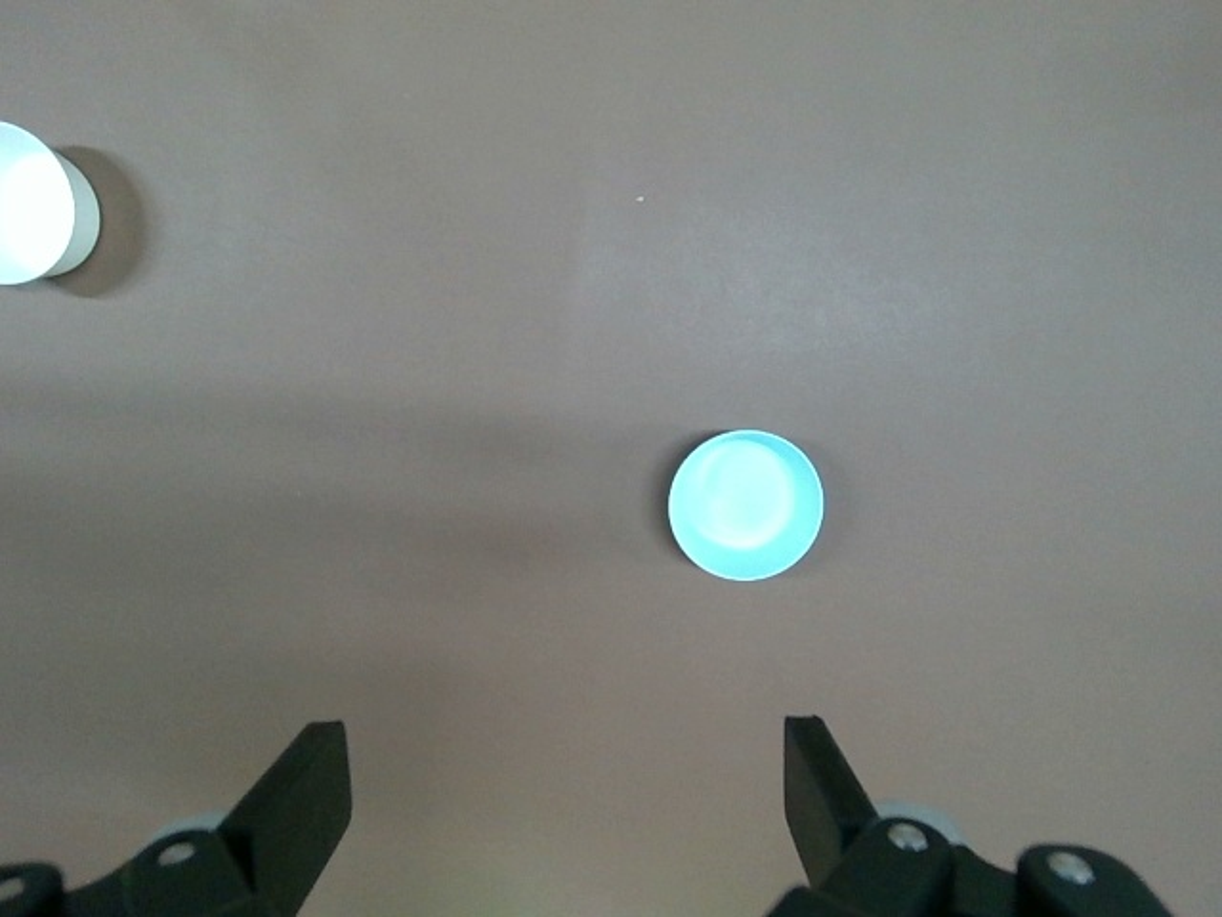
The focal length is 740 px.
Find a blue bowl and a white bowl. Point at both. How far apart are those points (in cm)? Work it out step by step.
Blue bowl: pixel (747, 505), depth ~ 60.3 cm
White bowl: pixel (29, 201), depth ~ 57.1 cm
Difference across the image ~ 61.2 cm
Depth difference = 60.3 - 57.1 = 3.2 cm
Straight-line distance = sqrt(difference across the image**2 + depth difference**2) = sqrt(61.2**2 + 3.2**2) = 61.3 cm
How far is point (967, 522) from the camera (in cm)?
60.7
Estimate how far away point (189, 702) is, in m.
0.669
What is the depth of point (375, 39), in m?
0.573
